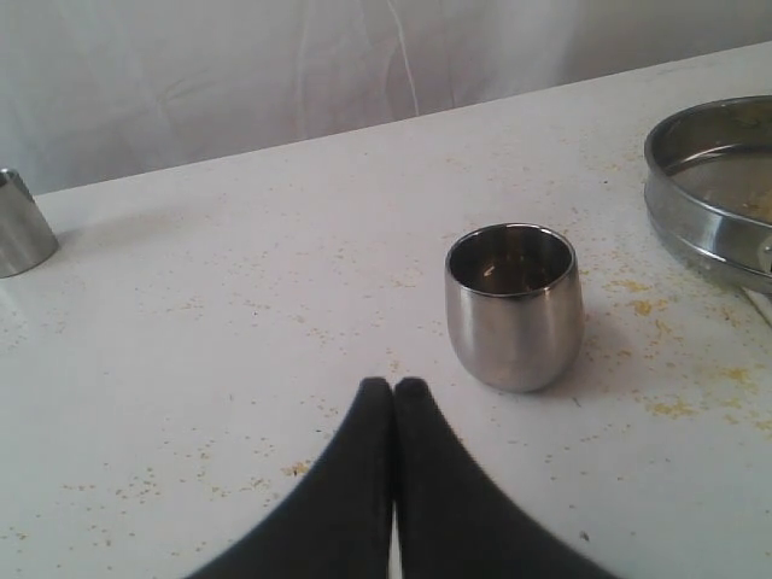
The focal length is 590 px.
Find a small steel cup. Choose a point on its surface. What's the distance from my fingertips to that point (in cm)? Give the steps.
Where the fingertips would meet: at (392, 421), depth ≈ 12.0 cm
Small steel cup: at (510, 344), depth ≈ 29.5 cm
Forward = object depth - fingertip depth = 29.5 - 12.0 = 17.5 cm
Right of the fingertips ≈ 6.1 cm
Down from the fingertips ≈ 0.8 cm
Distance = √(forward² + right² + down²) = √(17.5² + 6.1² + 0.8²) = 18.5 cm
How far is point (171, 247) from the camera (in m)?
0.542
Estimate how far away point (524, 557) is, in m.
0.062
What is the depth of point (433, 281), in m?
0.423
